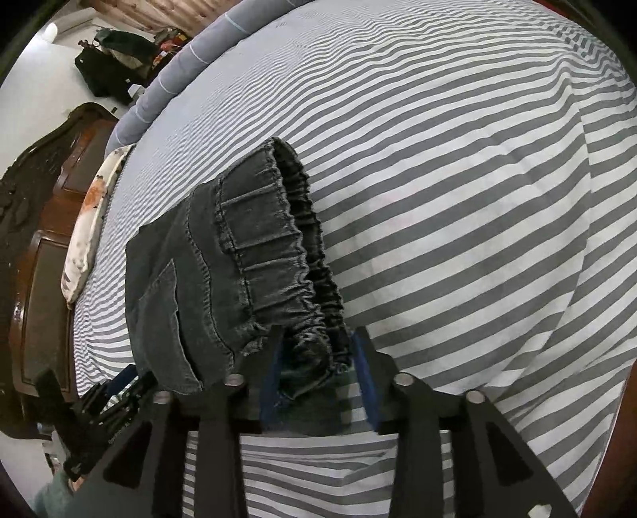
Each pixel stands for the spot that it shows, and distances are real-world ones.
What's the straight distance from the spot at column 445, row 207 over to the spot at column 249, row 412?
13.9 centimeters
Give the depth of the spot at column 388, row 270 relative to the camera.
13.9 centimeters
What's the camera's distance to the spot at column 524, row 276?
10.0 centimeters
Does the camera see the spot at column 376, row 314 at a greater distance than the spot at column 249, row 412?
yes
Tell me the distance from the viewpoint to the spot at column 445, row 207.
12.5 centimeters
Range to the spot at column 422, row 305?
12.7 centimeters
